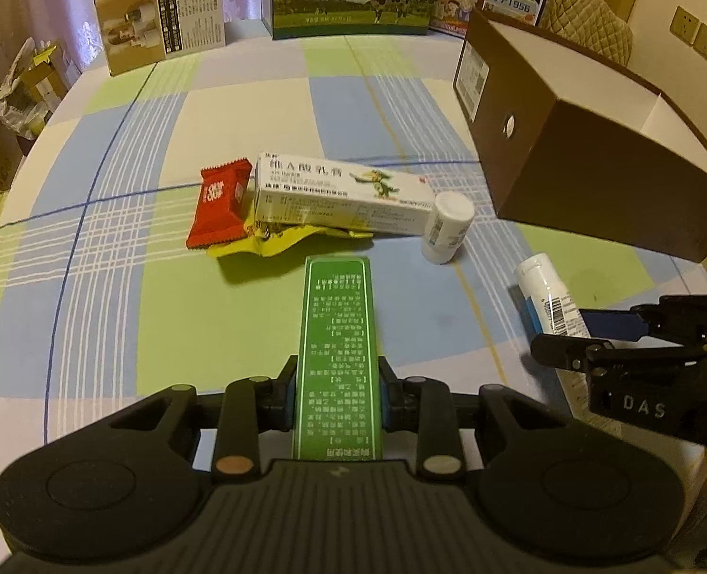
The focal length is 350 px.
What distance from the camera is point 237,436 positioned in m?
0.071

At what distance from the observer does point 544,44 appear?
1.063ft

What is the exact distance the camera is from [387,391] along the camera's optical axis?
11.6cm

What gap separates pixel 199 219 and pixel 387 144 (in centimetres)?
18.5

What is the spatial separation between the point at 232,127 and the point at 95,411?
0.276m

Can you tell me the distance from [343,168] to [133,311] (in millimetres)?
170

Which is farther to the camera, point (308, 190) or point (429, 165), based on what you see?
point (429, 165)

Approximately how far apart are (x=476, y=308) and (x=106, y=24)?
1.826 ft

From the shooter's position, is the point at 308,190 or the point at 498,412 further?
the point at 308,190

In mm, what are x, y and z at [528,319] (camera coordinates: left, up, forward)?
(-125, -23, 230)

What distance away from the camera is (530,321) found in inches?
8.98

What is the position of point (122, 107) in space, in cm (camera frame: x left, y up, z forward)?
(27.5, 21.5, 31.9)

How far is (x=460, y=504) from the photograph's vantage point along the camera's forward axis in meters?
0.051

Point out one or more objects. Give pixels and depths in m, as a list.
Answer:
- yellow wrapper [273, 241]: 0.217 m
- tan box [159, 23]: 0.331 m
- red snack packet [220, 203]: 0.225 m
- white ointment carton [344, 199]: 0.214 m
- long green box [337, 336]: 0.138 m
- small white bottle [444, 226]: 0.215 m

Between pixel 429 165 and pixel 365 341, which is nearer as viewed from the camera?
pixel 365 341

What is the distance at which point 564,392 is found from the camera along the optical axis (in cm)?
19.2

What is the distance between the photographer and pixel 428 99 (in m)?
0.372

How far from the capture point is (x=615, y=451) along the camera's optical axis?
55 mm
